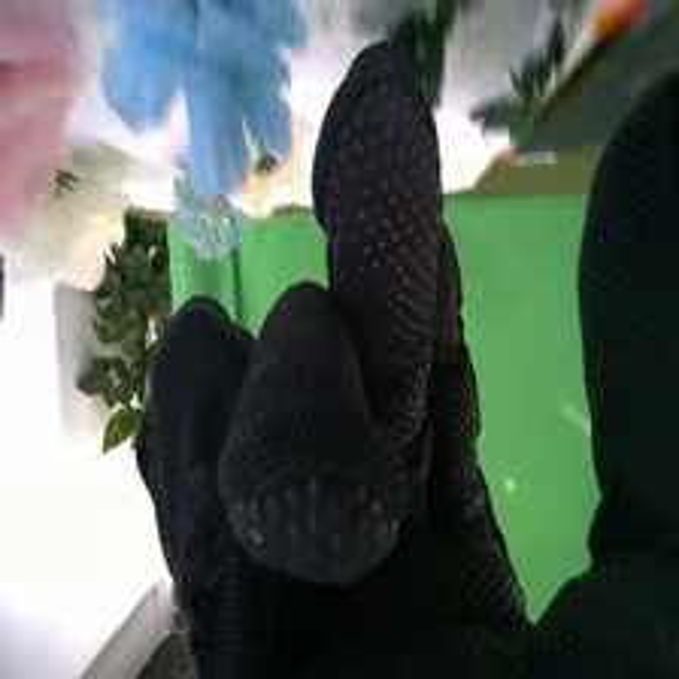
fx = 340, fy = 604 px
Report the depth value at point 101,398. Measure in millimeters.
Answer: 2656 millimeters.
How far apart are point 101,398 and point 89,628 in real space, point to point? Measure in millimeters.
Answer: 967 millimeters.
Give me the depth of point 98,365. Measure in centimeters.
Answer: 263.0 centimeters.
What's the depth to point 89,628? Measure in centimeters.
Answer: 254.2 centimeters.
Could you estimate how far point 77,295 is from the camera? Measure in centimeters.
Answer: 251.3 centimeters.
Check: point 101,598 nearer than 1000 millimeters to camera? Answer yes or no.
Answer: No.
